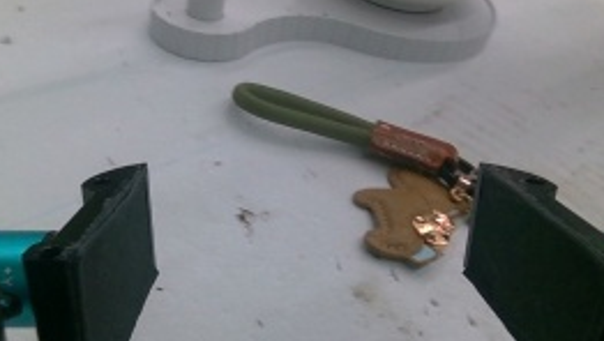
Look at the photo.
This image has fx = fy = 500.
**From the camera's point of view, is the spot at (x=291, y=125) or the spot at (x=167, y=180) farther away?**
Farther: the spot at (x=291, y=125)

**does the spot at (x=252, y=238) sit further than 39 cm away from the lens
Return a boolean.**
False

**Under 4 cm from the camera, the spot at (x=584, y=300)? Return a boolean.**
False

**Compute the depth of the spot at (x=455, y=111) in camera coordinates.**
The depth is 27.9 cm.

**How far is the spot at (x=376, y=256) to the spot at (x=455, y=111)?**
Straight line: 12.4 cm.

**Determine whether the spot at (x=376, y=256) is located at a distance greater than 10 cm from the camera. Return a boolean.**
True

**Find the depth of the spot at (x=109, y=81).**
Depth: 23.2 cm.

